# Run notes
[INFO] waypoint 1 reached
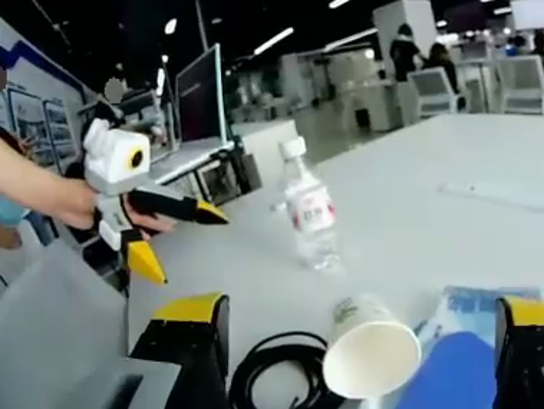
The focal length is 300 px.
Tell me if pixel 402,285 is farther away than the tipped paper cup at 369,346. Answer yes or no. yes
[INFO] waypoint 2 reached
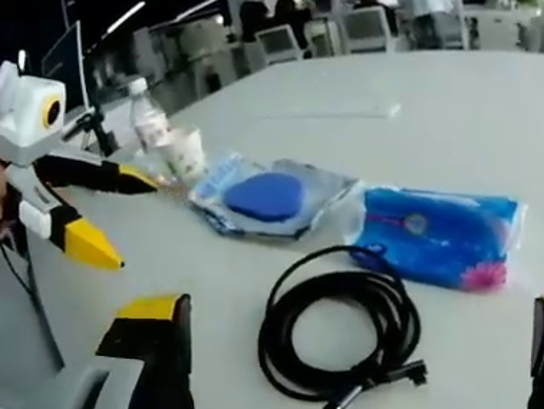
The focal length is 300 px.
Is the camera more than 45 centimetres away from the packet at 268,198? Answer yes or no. no
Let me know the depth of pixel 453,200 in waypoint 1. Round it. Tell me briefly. 44 centimetres, roughly.
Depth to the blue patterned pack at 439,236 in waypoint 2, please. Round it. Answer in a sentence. It's about 22 centimetres away.
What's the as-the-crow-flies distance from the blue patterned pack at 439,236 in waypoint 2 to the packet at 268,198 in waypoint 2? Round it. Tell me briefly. Just about 19 centimetres.
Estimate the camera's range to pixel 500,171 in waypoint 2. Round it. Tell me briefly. 27 centimetres or so.
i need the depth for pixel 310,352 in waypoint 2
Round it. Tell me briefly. Looks like 20 centimetres.
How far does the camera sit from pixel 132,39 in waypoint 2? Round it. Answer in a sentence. It's roughly 443 centimetres from the lens.
